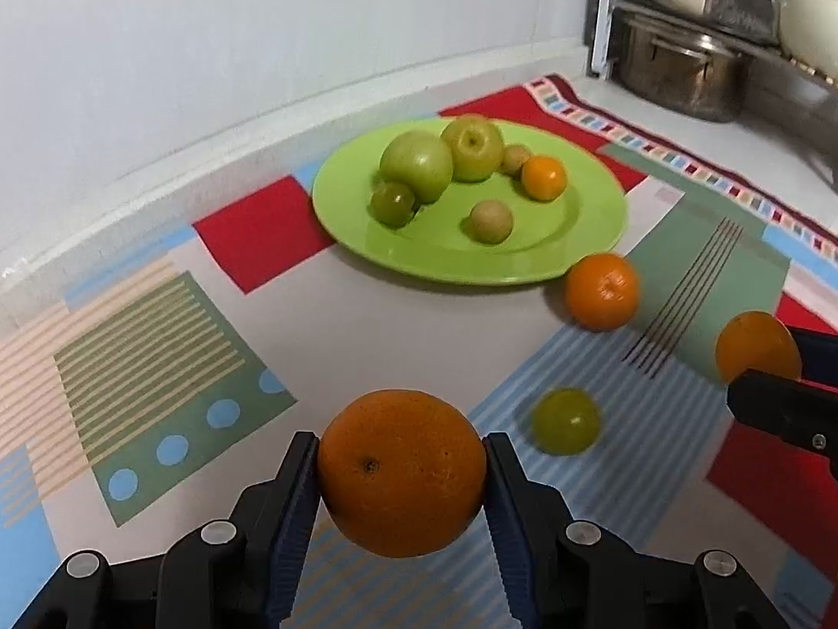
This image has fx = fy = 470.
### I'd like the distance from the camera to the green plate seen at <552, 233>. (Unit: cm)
29.2 cm

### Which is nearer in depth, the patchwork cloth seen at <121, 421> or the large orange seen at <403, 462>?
the large orange

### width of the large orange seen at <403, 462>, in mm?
38 mm

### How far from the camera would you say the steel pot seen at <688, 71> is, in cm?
43.8 cm

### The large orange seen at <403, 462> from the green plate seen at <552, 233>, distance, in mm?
235 mm

